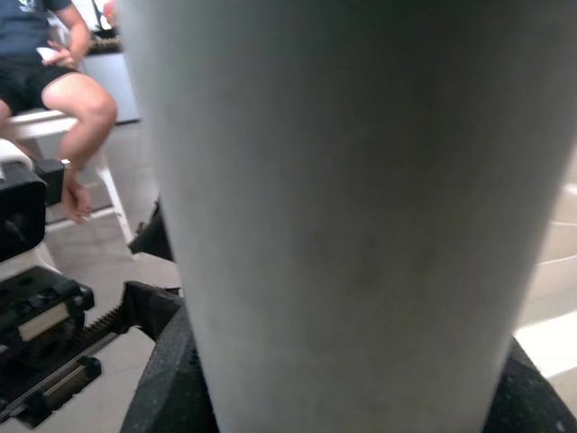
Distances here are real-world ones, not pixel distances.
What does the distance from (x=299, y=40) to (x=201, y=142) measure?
1.6 cm

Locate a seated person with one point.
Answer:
(64, 99)

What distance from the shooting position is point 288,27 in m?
0.037

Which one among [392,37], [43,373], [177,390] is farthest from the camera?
[43,373]

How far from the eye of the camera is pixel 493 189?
0.142 feet

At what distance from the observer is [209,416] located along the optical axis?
0.061 meters

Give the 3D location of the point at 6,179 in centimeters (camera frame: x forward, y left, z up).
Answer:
(15.3, 11.9, 1.4)

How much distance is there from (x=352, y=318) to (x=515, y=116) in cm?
3.1

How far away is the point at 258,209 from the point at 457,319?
0.031 metres

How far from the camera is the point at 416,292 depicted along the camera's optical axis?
4.7 cm

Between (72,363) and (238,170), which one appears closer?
(238,170)

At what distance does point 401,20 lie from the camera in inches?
1.39

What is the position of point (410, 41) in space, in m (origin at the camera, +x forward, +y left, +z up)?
(0.036, -0.012, 0.017)

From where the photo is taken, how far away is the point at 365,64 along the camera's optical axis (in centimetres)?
3.7

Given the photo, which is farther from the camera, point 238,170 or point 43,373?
point 43,373

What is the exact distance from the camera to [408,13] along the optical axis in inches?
1.39

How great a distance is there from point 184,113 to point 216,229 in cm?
1.5

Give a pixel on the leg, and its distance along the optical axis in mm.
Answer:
(352, 207), 42 mm

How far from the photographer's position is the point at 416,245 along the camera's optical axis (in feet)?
0.145
